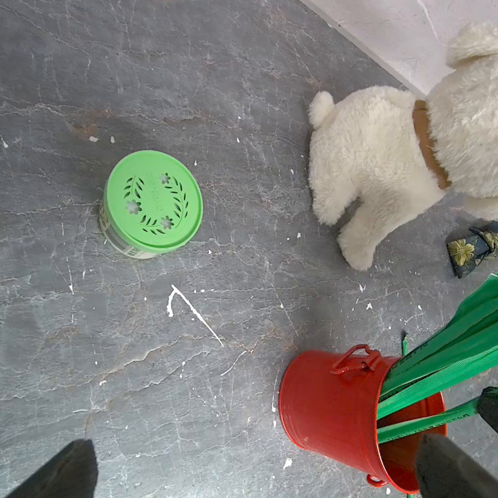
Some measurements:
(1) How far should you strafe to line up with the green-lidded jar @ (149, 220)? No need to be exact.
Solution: My estimate is 7 centimetres to the left.
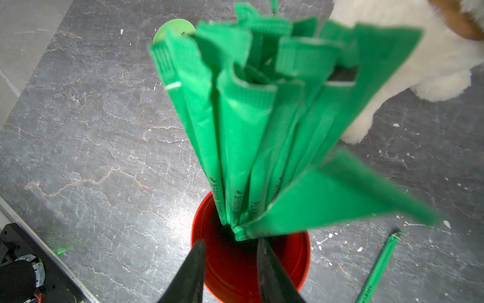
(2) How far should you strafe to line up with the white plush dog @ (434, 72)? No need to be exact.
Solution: My estimate is 17 centimetres to the right.
